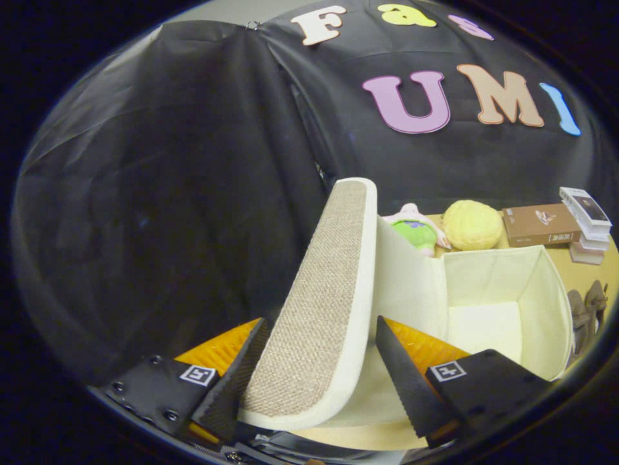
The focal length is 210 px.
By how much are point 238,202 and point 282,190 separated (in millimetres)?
183

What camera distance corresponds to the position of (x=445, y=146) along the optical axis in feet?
2.139

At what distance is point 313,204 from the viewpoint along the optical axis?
2.590 feet

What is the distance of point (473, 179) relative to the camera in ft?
2.185

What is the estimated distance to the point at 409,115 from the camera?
641mm

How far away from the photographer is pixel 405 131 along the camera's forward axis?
690 mm

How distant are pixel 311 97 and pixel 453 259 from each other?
0.891 metres

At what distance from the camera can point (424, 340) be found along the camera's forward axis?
8.9cm

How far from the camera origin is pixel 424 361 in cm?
6.9

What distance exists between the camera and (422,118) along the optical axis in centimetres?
62.5

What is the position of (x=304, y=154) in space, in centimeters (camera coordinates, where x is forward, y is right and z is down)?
(75.5, -2.3, -33.9)

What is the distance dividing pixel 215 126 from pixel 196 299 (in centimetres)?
51.7

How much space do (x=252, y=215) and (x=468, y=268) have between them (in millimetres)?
537

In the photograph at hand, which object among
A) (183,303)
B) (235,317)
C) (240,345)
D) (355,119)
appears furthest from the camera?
(355,119)

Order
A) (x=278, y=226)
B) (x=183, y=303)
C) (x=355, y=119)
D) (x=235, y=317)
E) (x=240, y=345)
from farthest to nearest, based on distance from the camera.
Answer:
(x=355, y=119)
(x=278, y=226)
(x=235, y=317)
(x=183, y=303)
(x=240, y=345)

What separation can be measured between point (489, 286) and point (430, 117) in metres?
0.734

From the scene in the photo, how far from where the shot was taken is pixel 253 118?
57.9 centimetres

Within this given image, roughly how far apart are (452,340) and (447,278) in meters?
0.133

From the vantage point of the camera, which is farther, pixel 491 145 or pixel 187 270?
pixel 491 145

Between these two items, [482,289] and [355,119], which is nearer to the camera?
[482,289]

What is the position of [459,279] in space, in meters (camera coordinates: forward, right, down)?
(0.286, 0.254, 0.090)

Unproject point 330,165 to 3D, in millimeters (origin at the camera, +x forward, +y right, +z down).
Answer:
(859, 85, -327)

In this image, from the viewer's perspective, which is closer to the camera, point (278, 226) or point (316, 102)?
point (278, 226)
